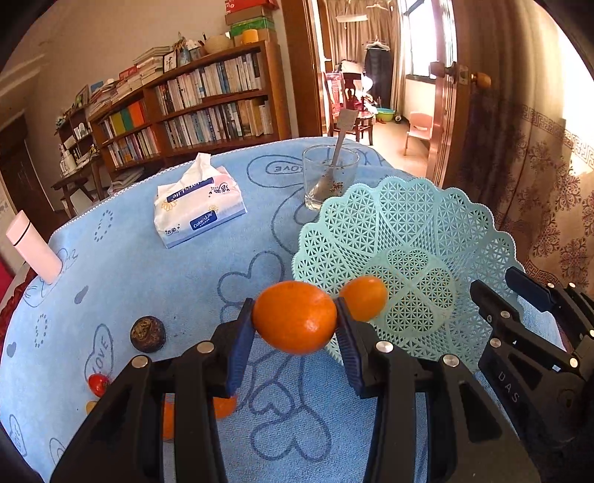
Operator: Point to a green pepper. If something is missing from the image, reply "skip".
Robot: skip
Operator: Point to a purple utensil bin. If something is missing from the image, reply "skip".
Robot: skip
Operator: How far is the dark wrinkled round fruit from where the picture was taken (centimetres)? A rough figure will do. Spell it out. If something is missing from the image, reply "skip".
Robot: eighteen centimetres
